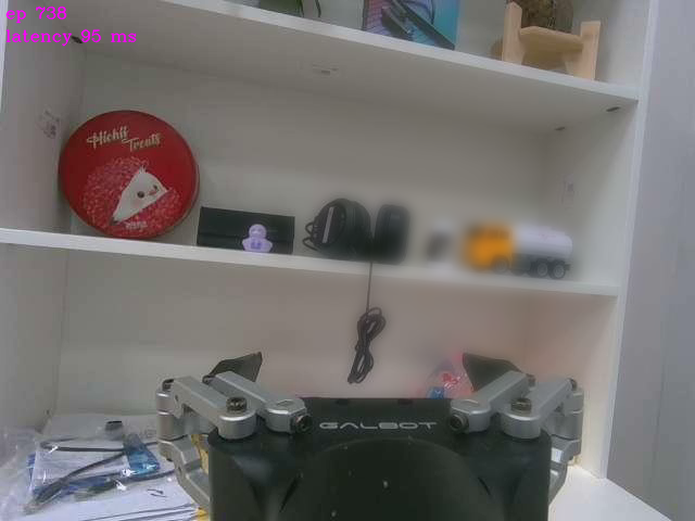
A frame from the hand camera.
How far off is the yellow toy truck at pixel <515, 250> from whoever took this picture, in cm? 76.9 centimetres
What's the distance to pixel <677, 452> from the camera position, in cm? 102.6 centimetres
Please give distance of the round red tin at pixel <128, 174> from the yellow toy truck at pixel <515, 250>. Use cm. 68.5 centimetres
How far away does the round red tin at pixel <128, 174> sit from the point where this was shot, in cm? 71.0 centimetres
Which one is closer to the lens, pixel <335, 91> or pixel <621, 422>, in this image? Pixel <335, 91>
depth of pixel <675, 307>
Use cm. 104.5 centimetres
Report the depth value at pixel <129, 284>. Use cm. 78.7 centimetres
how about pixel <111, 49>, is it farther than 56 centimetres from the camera Yes
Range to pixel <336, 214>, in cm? 66.9 centimetres
